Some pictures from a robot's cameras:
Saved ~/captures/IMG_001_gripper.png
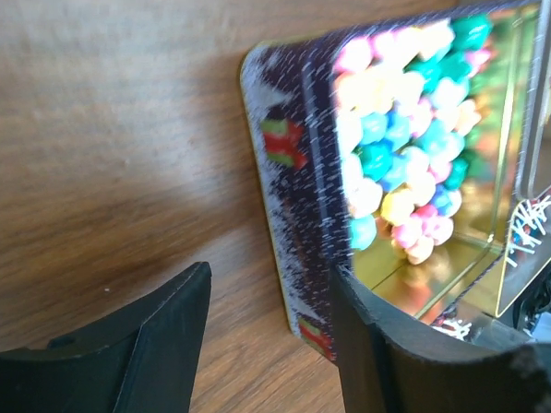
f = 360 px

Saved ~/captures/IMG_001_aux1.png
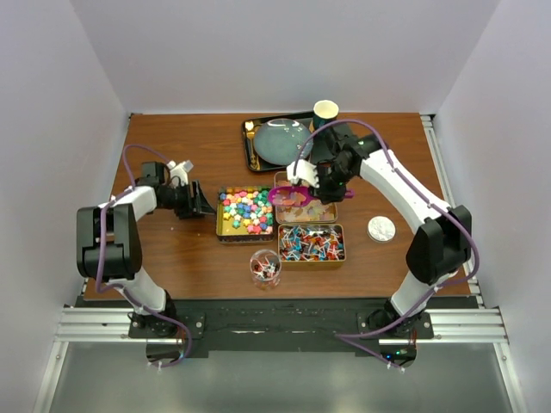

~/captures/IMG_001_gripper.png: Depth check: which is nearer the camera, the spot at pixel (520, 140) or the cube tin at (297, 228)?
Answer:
the cube tin at (297, 228)
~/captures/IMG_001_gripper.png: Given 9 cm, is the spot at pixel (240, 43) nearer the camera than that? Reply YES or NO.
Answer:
NO
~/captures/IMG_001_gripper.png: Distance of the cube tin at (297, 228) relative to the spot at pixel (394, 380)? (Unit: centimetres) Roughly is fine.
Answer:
about 11 cm
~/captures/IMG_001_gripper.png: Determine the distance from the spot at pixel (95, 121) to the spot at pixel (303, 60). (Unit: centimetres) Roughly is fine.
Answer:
about 8 cm
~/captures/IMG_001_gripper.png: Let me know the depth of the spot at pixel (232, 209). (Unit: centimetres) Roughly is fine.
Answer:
about 17 cm
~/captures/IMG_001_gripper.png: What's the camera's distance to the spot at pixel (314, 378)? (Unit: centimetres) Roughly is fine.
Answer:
about 25 cm
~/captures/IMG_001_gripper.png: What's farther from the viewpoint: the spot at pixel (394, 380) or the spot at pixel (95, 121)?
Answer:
the spot at pixel (95, 121)
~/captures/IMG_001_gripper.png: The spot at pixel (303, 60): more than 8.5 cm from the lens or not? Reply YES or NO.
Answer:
YES
